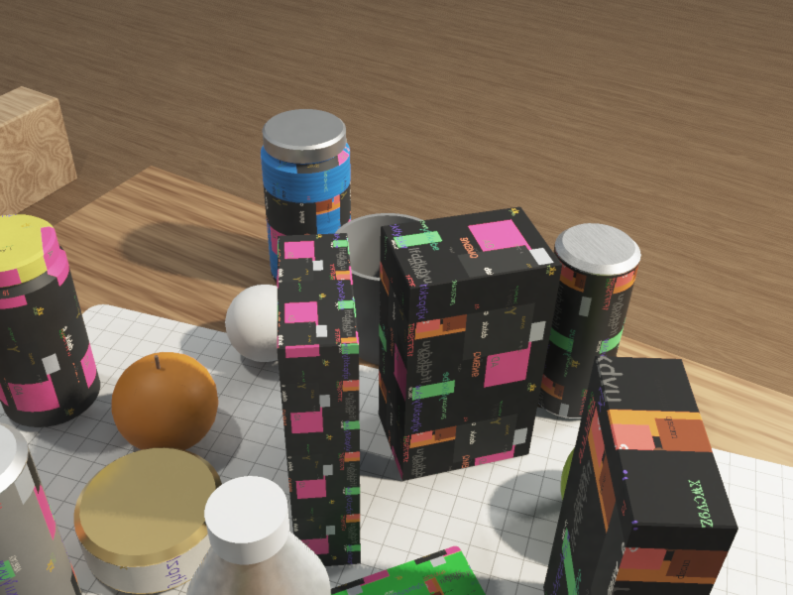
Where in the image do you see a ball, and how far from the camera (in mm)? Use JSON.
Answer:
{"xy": [254, 322], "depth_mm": 608}

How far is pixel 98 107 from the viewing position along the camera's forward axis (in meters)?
2.333

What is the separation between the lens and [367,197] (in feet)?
6.594

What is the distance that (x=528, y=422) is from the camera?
55.8cm

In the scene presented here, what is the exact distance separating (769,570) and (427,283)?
27.1 centimetres

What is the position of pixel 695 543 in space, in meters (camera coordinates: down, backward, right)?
(0.092, -0.323, 0.111)

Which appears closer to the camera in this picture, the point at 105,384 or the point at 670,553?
the point at 670,553

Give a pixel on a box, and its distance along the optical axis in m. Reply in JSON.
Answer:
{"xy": [463, 338], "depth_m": 0.494}

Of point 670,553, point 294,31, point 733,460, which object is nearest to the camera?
point 670,553

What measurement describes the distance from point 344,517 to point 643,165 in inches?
72.79

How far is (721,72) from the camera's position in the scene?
8.505 ft

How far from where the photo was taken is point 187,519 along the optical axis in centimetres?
49.2

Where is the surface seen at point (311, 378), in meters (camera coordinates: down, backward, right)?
(0.038, -0.412, -0.040)

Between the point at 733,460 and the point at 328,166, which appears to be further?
the point at 328,166

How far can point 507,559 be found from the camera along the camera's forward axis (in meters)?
0.516

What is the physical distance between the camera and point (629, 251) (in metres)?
0.534

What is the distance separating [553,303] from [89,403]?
0.325 meters

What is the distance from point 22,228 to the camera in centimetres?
53.5

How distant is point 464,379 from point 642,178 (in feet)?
5.641
